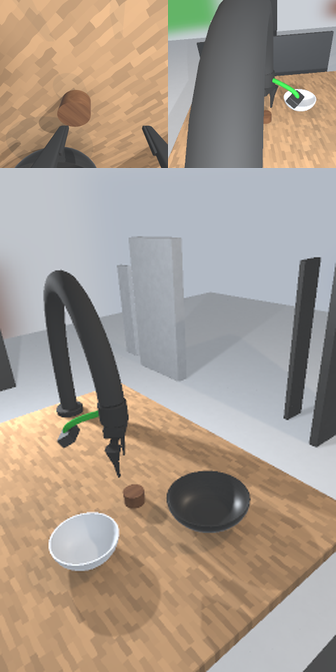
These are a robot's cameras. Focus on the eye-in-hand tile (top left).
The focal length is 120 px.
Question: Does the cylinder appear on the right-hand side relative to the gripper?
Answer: no

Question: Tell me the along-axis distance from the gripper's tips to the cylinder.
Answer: 4.4 centimeters

